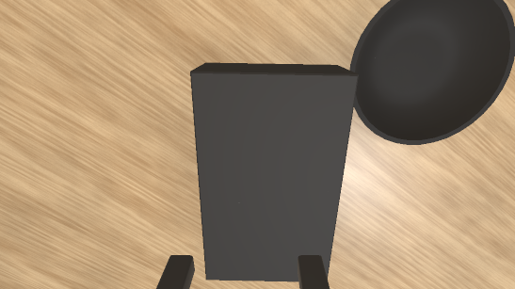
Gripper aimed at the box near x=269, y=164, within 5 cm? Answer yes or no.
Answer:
Yes
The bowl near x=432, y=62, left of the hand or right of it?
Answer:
right
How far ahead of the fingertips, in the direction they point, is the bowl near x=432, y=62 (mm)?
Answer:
90
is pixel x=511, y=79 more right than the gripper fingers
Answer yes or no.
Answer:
Yes
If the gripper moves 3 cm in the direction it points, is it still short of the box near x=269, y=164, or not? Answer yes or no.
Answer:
Yes
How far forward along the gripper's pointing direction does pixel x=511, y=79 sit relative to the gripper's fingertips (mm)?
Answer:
95
